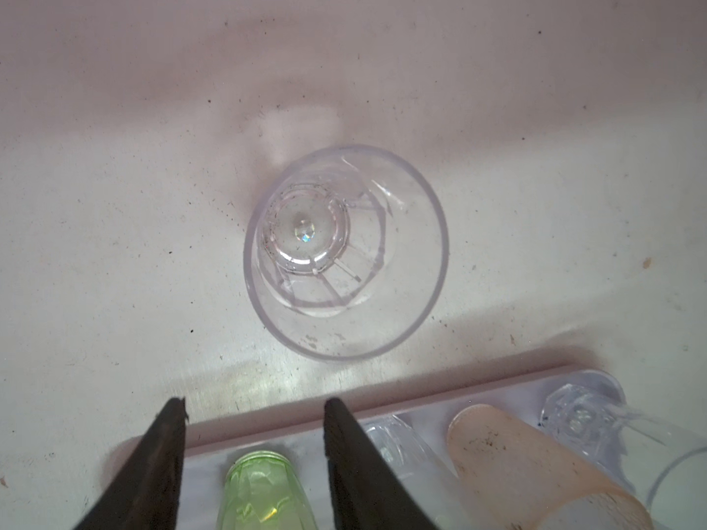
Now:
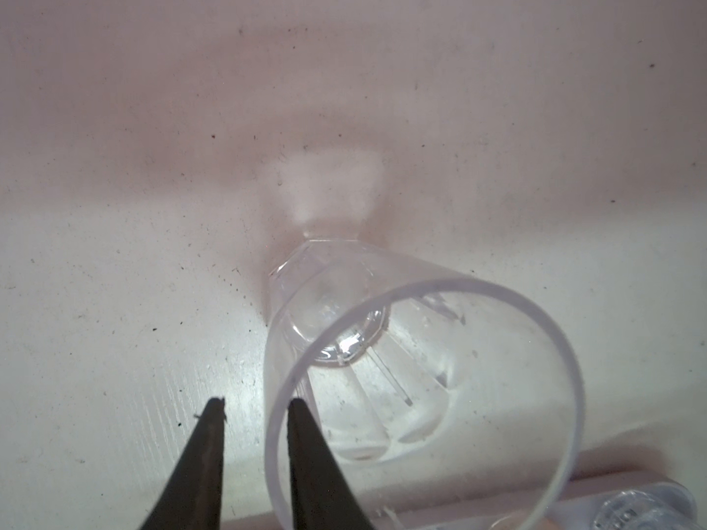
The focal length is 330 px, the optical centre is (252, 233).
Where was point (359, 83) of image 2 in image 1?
[315, 57]
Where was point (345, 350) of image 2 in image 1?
[318, 263]
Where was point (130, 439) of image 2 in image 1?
[153, 344]
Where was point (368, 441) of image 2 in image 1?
[343, 341]
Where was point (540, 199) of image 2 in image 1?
[463, 139]
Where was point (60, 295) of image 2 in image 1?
[99, 226]
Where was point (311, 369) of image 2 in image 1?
[291, 277]
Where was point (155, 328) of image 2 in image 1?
[170, 252]
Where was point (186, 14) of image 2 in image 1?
[186, 13]
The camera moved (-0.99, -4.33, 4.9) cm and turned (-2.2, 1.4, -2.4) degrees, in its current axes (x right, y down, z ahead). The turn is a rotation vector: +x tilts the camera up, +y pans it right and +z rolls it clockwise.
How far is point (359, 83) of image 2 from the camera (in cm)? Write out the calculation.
In image 1: (315, 57)
Lens distortion: small, but non-square pixels can throw off triangulation
Depth ≈ 14.8 cm
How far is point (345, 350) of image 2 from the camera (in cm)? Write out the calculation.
In image 1: (318, 263)
Lens distortion: small, but non-square pixels can throw off triangulation
Depth ≈ 16.2 cm
